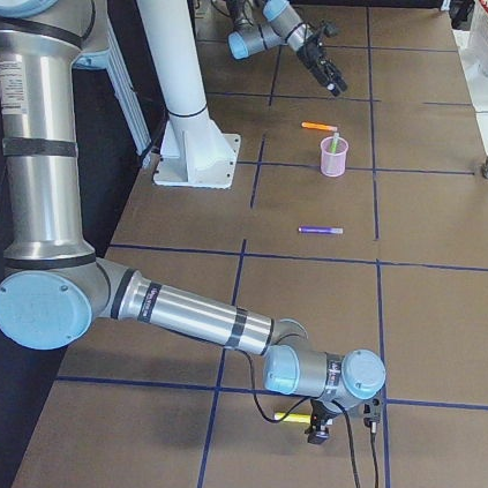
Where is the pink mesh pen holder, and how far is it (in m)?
(332, 157), 1.411 m
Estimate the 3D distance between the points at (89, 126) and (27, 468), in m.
0.93
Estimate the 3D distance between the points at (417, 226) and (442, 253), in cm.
11.7
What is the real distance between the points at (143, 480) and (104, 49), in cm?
83.4
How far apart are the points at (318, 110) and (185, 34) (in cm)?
66.7
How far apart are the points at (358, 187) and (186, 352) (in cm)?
76.0
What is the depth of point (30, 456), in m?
0.94
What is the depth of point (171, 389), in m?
1.02
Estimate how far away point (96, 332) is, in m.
1.11
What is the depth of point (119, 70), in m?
1.21
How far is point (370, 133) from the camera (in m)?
1.58
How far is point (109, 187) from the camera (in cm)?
146.4
